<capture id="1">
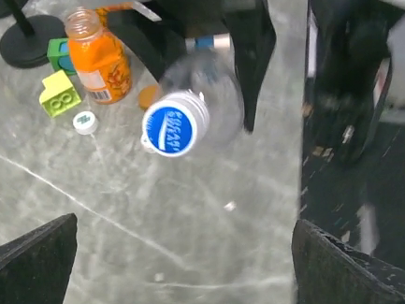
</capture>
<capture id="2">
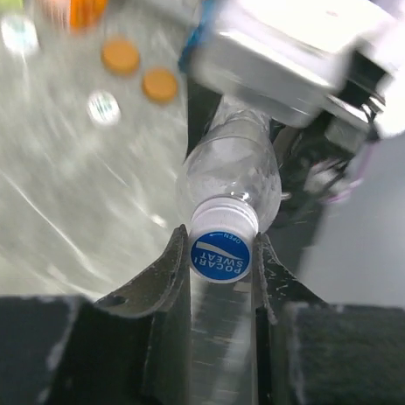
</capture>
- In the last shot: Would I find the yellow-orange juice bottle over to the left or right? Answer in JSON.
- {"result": "left"}
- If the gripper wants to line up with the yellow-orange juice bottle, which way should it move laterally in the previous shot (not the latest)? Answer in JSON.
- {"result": "left"}
